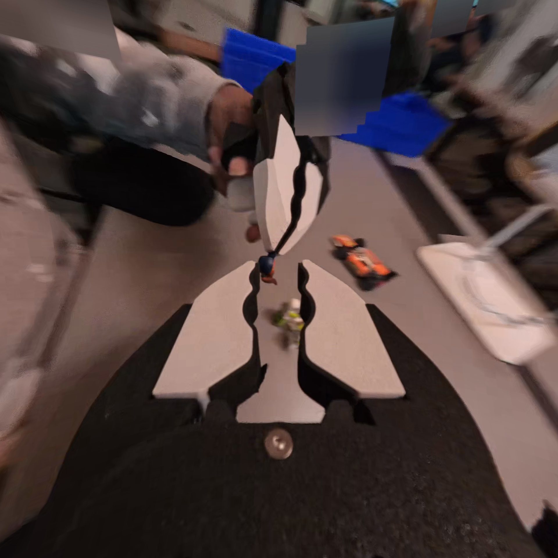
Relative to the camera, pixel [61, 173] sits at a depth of 11.9 in.
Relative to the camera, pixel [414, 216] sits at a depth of 20.2 in.
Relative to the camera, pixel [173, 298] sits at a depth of 10.2 in.
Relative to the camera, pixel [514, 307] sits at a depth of 16.7 in.
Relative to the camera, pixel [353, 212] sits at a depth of 17.9 in.
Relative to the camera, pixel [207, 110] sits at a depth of 8.4 in.
